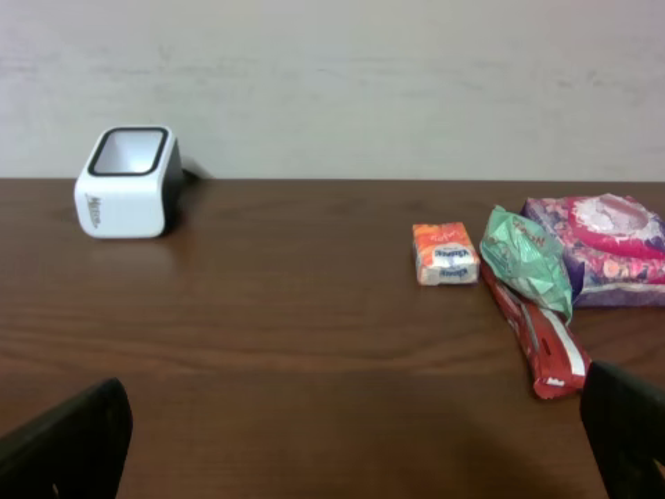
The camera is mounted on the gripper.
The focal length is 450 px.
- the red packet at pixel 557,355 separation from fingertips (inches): 10.1
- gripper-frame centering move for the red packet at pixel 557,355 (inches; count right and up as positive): (5.6, -4.8)
